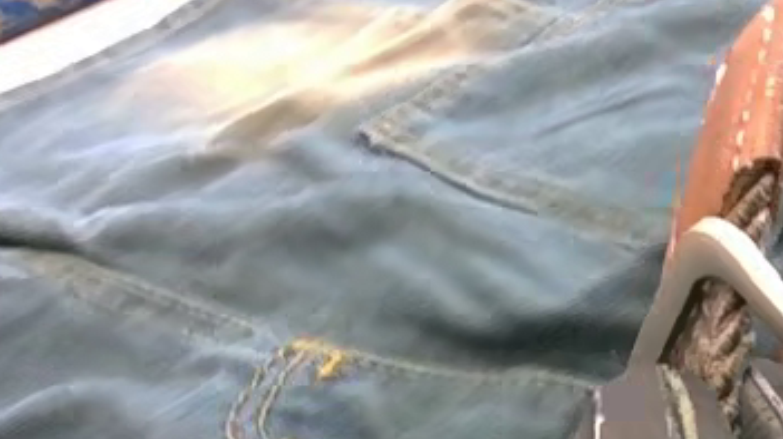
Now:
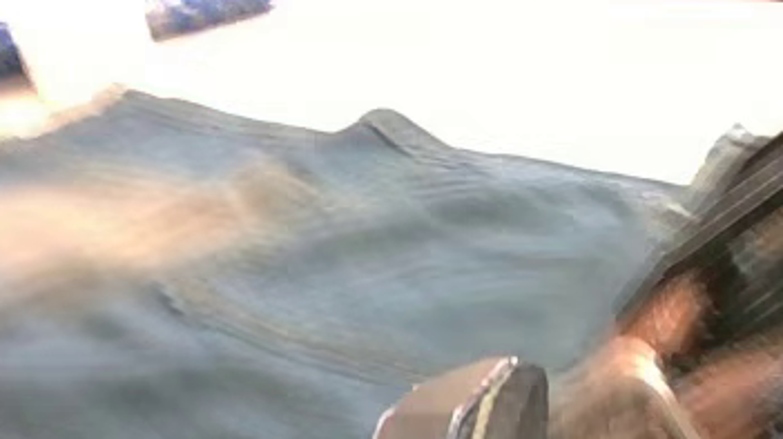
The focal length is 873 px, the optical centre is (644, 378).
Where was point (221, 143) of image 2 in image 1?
out of view
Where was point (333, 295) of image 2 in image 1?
[537, 130]
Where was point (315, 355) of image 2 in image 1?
[510, 203]
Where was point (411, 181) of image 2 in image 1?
out of view
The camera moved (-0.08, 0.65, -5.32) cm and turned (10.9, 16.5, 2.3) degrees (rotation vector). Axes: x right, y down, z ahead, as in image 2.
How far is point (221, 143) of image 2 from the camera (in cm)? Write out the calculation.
Same point in image 1: out of view, so can't triangulate
Depth ≈ 44.6 cm
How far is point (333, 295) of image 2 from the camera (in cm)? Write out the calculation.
Same point in image 1: (537, 130)
Lens distortion: small
With the camera's turn undone = (537, 130) rotated by (-10.9, -16.5, -2.3) degrees = (266, 300)
Disparity in x = 266 − 333 = -67 px
Pixels from centre = 266 − 644 = -378 px
Depth = (focal length × move right − pixels from centre × move ahead) ÷ disparity = (873 × (-0.08) − (-378) × (-5.32)) ÷ (-67) = (-69.84 − 2010.96) ÷ (-67) = -2080.8 ÷ (-67) = 31.1 cm
